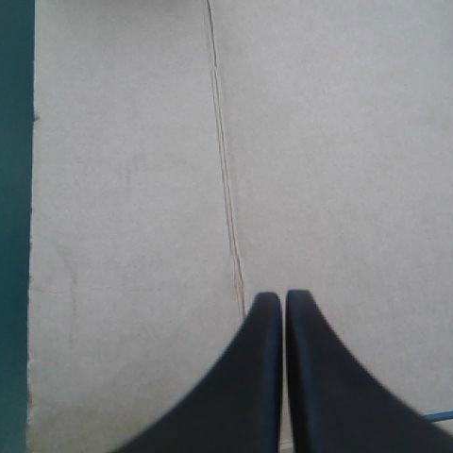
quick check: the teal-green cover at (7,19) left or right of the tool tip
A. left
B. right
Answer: A
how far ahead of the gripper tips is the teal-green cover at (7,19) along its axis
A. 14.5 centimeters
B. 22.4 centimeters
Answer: B
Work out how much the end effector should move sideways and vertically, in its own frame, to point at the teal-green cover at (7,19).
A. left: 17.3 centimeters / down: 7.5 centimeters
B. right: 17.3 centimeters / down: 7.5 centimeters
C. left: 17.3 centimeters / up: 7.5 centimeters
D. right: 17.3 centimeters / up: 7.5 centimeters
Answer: C
